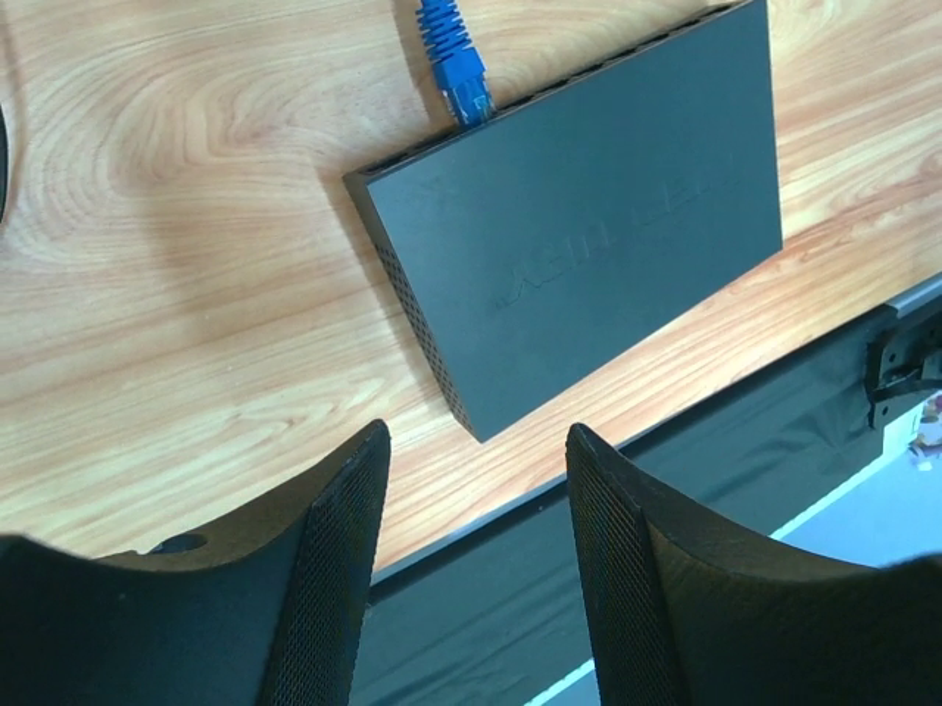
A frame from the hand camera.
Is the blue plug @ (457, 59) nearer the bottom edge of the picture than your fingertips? No.
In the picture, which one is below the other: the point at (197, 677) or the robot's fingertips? The point at (197, 677).
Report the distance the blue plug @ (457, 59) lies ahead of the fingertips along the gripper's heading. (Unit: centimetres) 9.2 centimetres.
